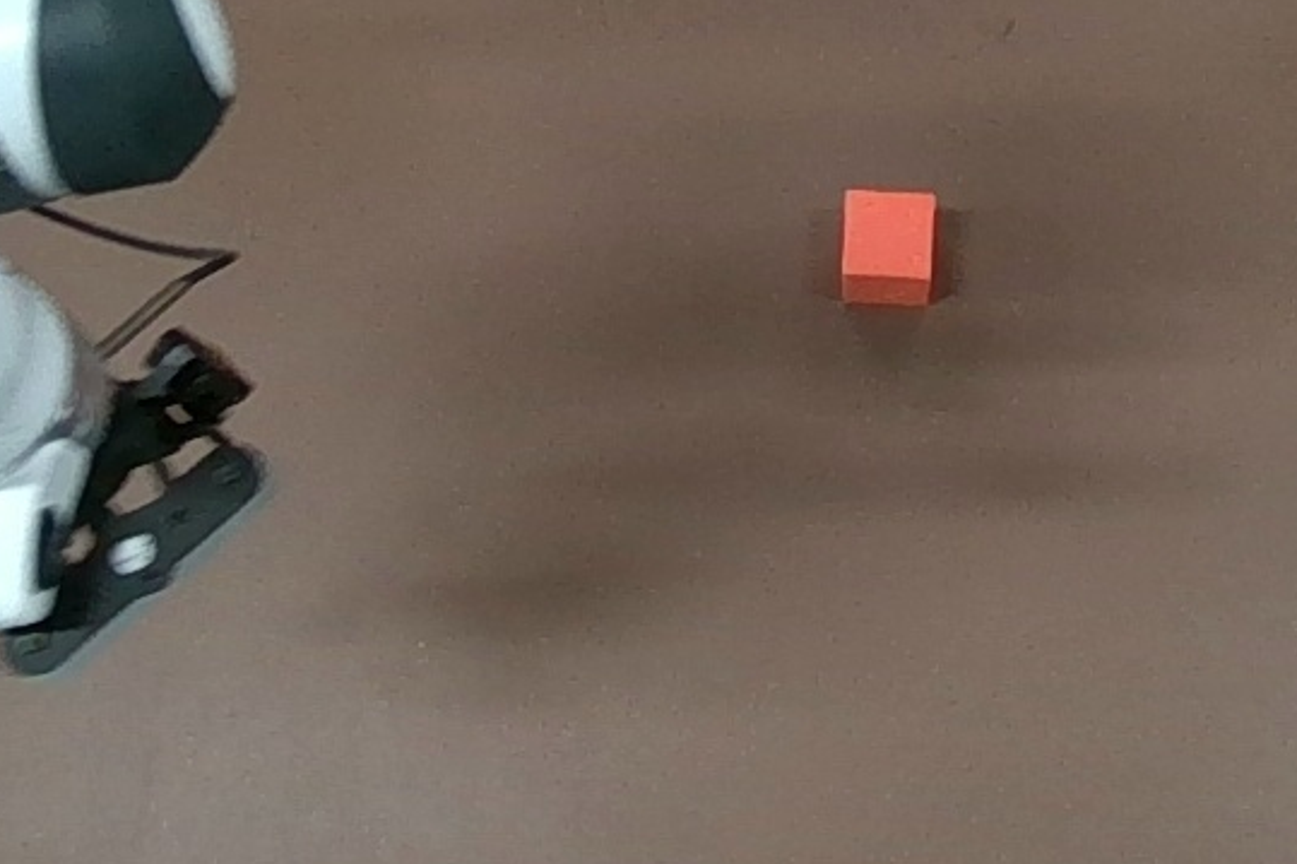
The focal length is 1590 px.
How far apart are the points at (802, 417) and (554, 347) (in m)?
0.181
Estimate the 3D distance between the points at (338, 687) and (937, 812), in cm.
39.6
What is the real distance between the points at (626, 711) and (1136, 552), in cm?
35.2
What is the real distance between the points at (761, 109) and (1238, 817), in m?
0.579
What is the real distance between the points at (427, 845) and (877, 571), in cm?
33.4
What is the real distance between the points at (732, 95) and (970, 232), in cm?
20.5
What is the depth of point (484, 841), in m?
1.002
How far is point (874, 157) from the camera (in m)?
1.162
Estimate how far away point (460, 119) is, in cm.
118.6
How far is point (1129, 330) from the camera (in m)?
1.122
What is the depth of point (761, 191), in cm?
115.2
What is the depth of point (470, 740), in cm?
102.5
